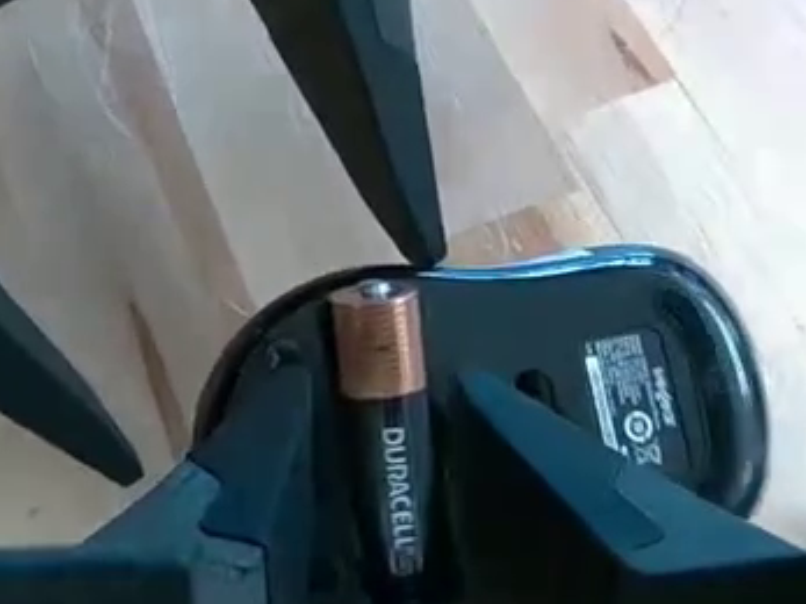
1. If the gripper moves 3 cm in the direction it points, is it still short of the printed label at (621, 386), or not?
Nope.
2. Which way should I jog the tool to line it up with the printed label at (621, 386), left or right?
Right.
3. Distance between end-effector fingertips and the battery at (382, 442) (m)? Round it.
0.01 m.
